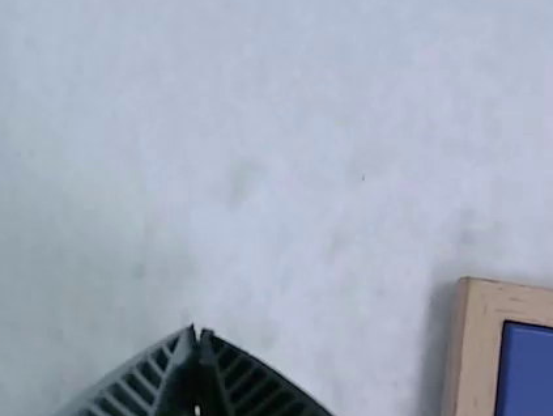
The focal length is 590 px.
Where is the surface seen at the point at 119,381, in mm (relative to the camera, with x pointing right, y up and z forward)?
(-28, -31, 101)

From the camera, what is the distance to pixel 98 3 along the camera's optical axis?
0.535ft

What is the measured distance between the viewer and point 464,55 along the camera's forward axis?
168 mm

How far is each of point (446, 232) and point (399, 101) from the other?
3.7 centimetres

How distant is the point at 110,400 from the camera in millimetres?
96

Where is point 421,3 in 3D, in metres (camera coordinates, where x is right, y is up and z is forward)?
(0.039, 0.056, 0.170)

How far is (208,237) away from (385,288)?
0.159 feet

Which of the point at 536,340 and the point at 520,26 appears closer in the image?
the point at 536,340

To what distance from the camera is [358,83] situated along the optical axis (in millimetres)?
165

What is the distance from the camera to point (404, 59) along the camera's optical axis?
16.7 cm

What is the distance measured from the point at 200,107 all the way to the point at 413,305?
0.08 meters

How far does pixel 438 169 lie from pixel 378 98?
2.5 centimetres

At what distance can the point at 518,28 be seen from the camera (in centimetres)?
17.1

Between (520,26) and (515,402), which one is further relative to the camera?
(520,26)

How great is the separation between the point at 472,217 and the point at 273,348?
0.06m

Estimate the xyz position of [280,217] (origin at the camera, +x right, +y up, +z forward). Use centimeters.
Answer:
(0.1, -0.3, 15.8)

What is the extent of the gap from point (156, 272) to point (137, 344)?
0.063ft

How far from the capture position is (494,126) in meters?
0.17

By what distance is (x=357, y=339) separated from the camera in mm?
154

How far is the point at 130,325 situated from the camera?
15.0 centimetres
